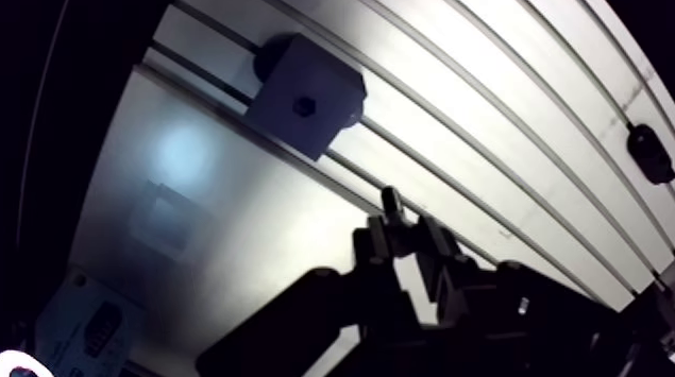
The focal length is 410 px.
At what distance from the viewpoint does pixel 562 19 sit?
346 mm

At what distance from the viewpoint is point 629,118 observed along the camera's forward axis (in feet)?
1.294

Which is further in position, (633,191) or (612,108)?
(633,191)

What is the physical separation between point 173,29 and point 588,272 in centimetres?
62.3

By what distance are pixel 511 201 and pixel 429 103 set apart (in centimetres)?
15.8

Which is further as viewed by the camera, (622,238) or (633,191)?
(622,238)

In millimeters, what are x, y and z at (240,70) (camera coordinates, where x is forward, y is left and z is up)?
(382, 94, 116)

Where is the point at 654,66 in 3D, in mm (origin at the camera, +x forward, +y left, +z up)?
(362, -379, 146)

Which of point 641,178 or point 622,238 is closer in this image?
point 641,178

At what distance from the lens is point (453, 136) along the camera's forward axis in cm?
41.4

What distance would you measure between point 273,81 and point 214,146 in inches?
4.98

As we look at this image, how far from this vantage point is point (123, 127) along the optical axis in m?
0.396

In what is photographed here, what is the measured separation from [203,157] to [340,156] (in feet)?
0.479

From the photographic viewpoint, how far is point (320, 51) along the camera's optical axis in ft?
1.150

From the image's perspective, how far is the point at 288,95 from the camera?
32.3 cm

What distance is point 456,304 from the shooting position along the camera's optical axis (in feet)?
0.387

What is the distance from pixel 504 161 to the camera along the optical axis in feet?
1.403
